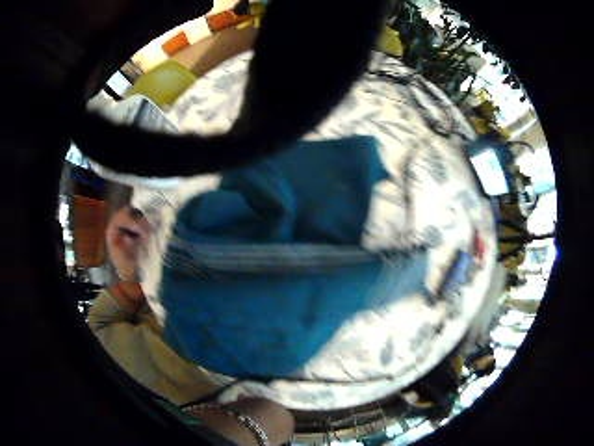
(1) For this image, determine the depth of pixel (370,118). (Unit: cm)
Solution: Maybe 17 cm.
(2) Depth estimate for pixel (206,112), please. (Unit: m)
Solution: Looks like 0.16 m.
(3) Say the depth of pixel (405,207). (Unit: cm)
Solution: I'd estimate 16 cm.
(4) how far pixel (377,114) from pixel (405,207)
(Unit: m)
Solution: I'd say 0.15 m.
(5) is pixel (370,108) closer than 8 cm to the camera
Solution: no
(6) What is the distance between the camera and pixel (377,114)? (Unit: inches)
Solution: Maybe 7 in.
